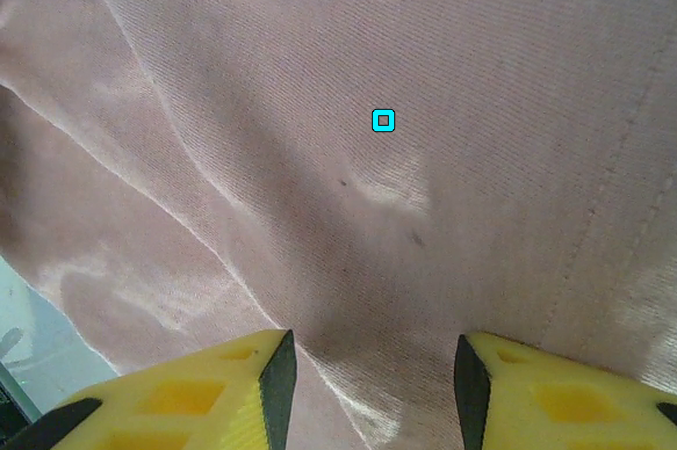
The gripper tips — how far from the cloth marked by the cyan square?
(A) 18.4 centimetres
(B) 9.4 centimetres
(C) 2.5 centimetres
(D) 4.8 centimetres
(D)
